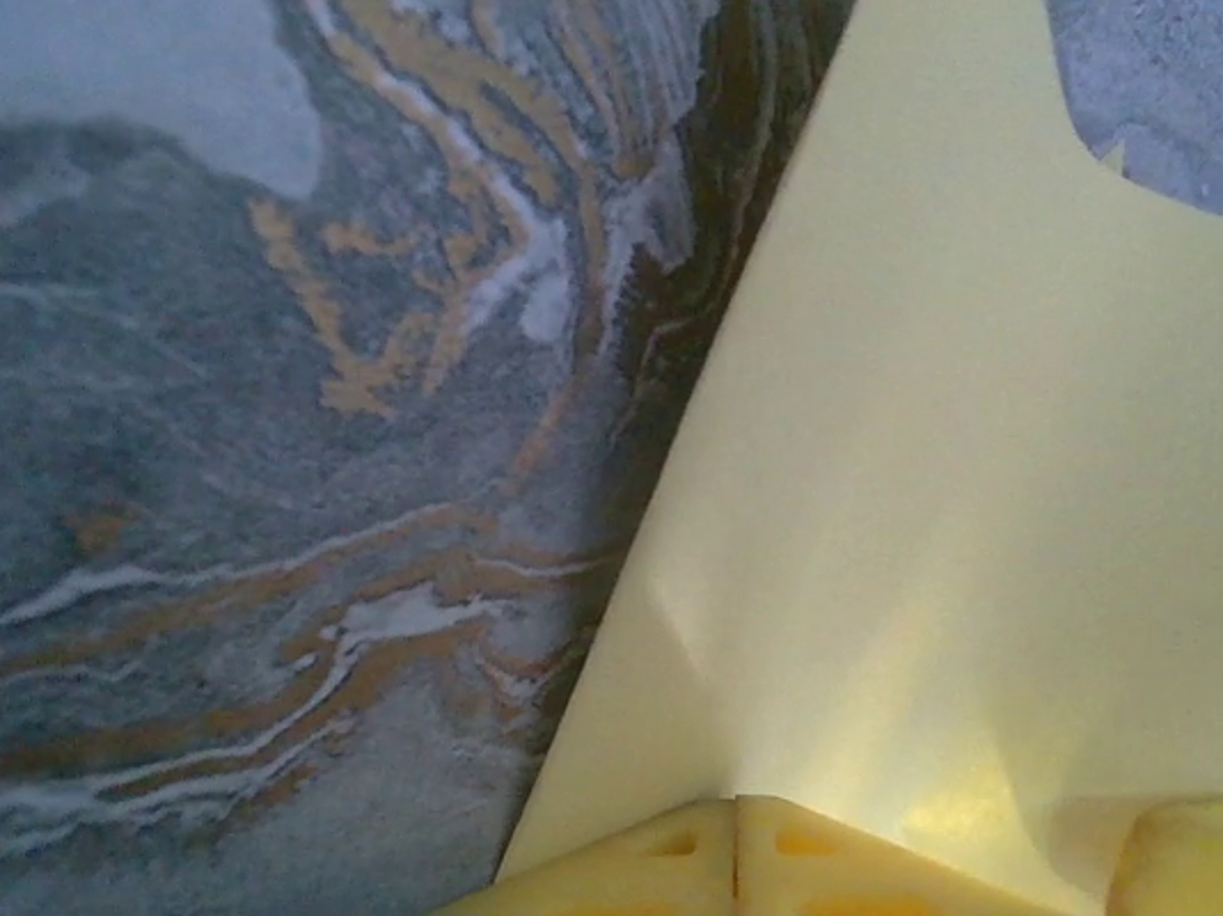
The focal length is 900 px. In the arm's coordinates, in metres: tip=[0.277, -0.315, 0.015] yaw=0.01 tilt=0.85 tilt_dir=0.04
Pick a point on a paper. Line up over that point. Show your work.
Paper: pixel (981, 486)
Spot straight below the gripper: (711, 836)
Error right in the image ≈ 0.040 m
Error up in the image ≈ 0.030 m
Image right, in the arm's axes = (cos(yaw), sin(yaw)) = (cos(0.01), sin(0.01)) = (1.000, 0.010)
Image up, in the arm's axes = (-sin(yaw), cos(yaw)) = (-0.010, 1.000)
Move = error right × image right + error up × image up = 0.040 × (1.000, 0.010) + 0.030 × (-0.010, 1.000) = (0.040, 0.030) m
Target = tip + move = (0.277, -0.315) + (0.040, 0.030) = (0.317, -0.285) m
Distance to move = √(0.040² + 0.030²) = 0.050 m
Already lined up (within 0.02 m)? 0.050 ≥ 0.02, so no
